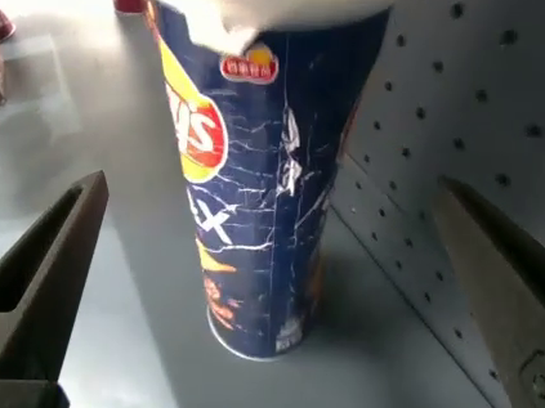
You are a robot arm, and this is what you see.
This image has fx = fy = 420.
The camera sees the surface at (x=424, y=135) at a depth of 8.5 in.
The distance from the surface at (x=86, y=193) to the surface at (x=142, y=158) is 10.3 in.
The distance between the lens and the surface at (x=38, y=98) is 15.9 in.
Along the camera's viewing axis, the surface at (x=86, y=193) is 4.1 in out.
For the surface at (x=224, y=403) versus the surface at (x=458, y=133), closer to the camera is the surface at (x=458, y=133).
